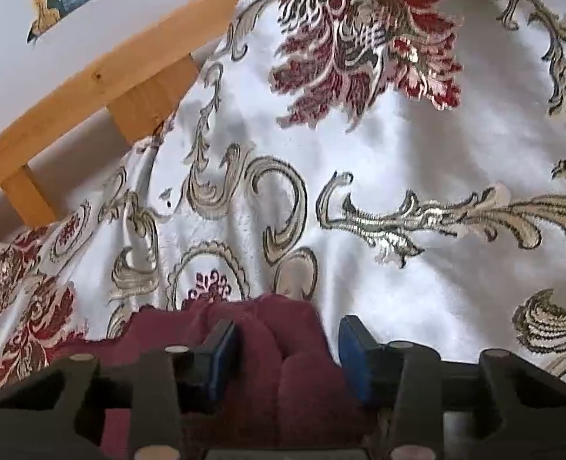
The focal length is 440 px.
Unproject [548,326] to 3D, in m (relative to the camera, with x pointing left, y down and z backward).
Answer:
(-0.080, 0.029, -0.113)

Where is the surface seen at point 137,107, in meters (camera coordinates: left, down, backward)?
(0.172, -0.144, -0.483)

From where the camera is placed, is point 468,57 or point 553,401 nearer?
point 553,401

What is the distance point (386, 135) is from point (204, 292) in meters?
0.145

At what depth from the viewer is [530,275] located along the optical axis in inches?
5.32

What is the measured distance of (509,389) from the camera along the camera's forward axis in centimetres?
7.0

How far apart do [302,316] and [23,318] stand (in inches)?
12.99

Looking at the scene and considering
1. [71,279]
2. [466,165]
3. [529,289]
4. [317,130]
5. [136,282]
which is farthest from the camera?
[71,279]

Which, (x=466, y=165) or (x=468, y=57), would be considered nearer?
(x=466, y=165)

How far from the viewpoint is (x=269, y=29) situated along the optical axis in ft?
1.062

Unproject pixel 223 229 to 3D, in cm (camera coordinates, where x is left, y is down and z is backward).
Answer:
(3.9, 0.0, -28.2)

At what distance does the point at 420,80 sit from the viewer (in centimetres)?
22.2

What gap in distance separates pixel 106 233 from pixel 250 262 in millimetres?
158

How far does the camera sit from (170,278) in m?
0.284

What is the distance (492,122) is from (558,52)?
0.060 m

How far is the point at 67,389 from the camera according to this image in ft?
0.238

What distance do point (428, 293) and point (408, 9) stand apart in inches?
7.88

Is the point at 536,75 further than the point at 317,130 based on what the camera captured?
No

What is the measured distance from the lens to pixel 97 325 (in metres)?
0.288

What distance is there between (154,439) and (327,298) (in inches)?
4.97

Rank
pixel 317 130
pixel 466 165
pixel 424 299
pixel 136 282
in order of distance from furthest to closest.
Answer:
pixel 136 282, pixel 317 130, pixel 466 165, pixel 424 299

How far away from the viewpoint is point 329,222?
20.3 cm

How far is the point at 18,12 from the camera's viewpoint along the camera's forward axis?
1.513 feet
